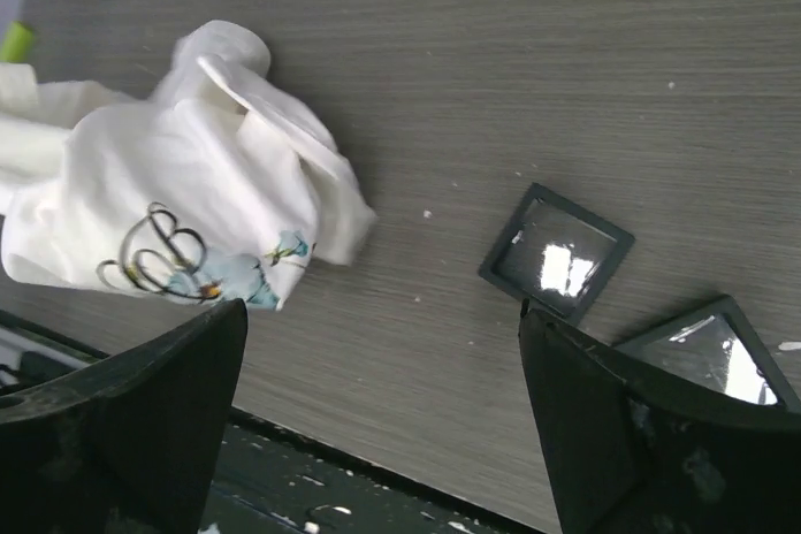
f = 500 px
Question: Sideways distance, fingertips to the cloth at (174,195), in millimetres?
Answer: Just about 119 mm to the left.

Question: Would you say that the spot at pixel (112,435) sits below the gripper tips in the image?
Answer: Yes.

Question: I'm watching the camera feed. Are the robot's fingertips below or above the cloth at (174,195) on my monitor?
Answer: The robot's fingertips appear below the cloth at (174,195) in the picture.

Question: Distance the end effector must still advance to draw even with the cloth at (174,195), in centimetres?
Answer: I'd say 12.3 cm.

